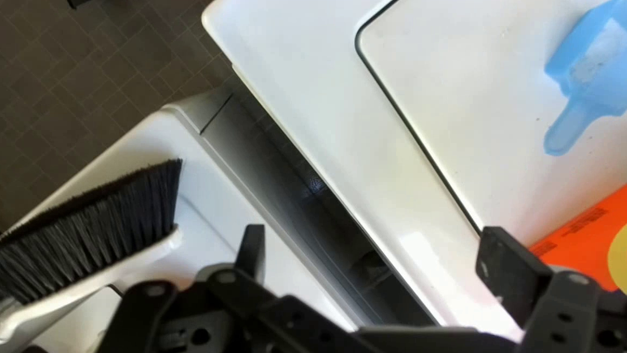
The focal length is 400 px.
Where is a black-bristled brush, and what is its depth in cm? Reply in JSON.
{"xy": [105, 233], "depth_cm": 29.8}
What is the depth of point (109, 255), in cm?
30.6
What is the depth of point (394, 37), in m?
0.322
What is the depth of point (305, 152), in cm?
33.8
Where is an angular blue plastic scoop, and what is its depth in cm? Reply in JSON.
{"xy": [591, 66], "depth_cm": 33.9}
